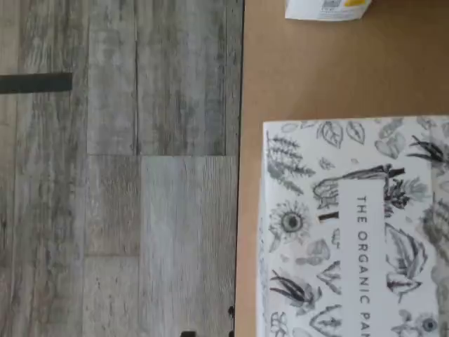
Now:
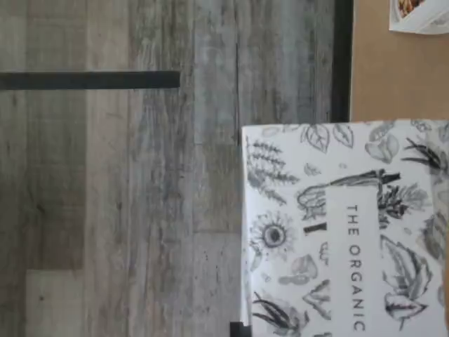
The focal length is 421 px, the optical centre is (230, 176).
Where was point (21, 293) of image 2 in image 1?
out of view
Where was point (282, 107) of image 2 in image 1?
[187, 111]
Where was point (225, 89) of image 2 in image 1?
[123, 92]
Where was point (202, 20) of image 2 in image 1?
[98, 16]
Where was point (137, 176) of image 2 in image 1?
[24, 191]
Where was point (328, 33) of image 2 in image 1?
[239, 27]
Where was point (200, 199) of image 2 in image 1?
[94, 218]
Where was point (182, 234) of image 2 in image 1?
[72, 258]
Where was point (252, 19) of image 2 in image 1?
[153, 13]
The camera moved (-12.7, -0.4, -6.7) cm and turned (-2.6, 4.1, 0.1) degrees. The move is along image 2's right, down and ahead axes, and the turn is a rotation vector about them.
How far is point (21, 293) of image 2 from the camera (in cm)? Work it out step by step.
Match in image 1: out of view, so can't triangulate
Estimated depth ≈ 46.5 cm
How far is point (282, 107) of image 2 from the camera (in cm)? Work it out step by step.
Match in image 1: (187, 111)
Lens distortion: small
Without the rotation = (187, 111) rotated by (2.6, -4.1, -0.1) degrees = (156, 91)
Disparity in x = 156 − 282 = -126 px
Pixels from centre = 156 − 230 = -74 px
Depth = (focal length × move right − pixels from centre × move ahead) / disparity = (421 × (-12.7) − (-74) × (-6.7)) / (-126) = (-5346.7 − 495.8) / (-126) = -5842.5 / (-126) = 46.4 cm
